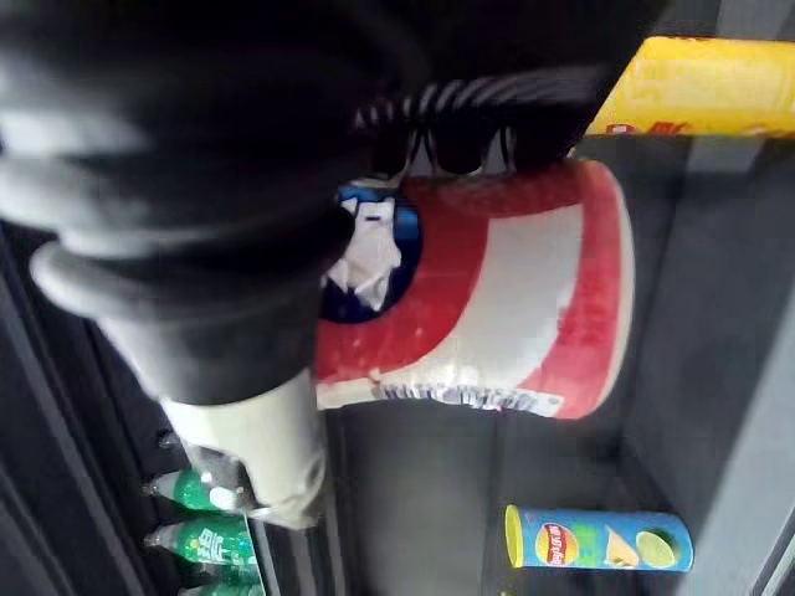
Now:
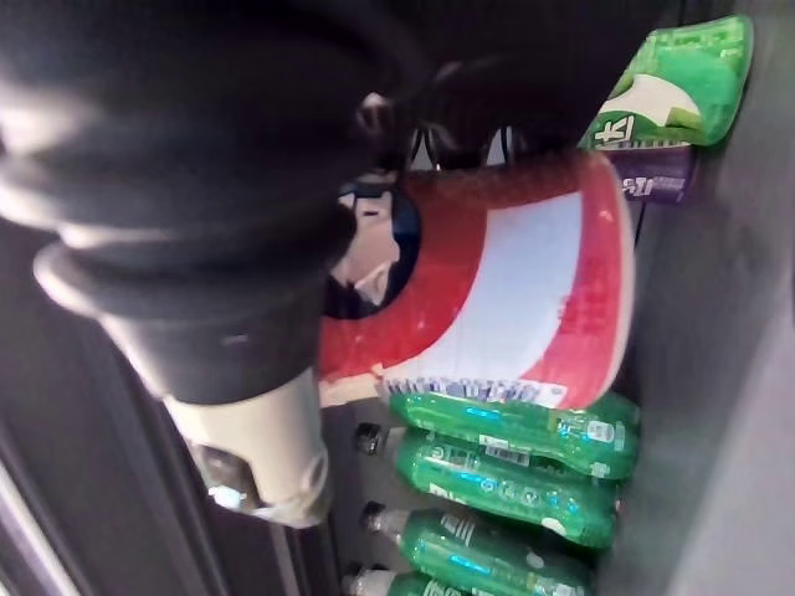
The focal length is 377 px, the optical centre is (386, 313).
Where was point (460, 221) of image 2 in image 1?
moved
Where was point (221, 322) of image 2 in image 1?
on the gripper
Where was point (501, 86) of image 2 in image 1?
on the gripper
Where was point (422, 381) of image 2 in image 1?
moved
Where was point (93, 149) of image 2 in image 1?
on the gripper
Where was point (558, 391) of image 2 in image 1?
moved
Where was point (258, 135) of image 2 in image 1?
on the gripper
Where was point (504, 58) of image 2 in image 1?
on the gripper
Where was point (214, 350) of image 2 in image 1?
on the gripper
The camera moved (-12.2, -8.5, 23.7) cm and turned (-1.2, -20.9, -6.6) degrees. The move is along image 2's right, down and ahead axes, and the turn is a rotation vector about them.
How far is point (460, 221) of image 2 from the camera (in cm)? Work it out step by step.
Match in image 1: it moved, so can't triangulate
Depth by eye ≈ 8.5 cm
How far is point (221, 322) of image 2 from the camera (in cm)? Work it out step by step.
Match in image 1: it moves with the camera, so can't triangulate
Depth by eye ≈ 6.1 cm
